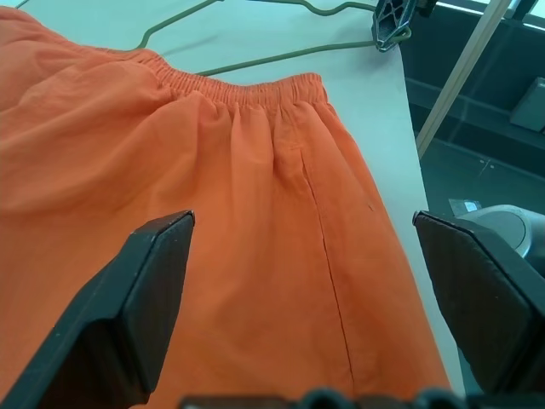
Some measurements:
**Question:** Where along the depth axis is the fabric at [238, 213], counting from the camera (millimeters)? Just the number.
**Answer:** 172

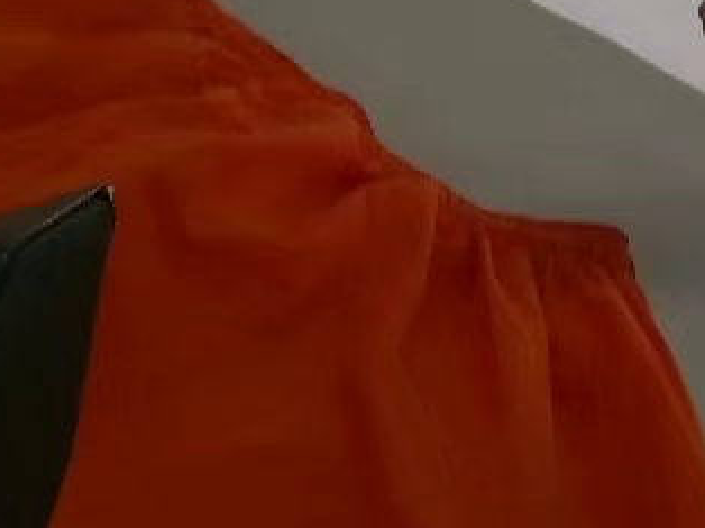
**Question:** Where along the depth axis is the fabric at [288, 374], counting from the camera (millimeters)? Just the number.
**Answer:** 232

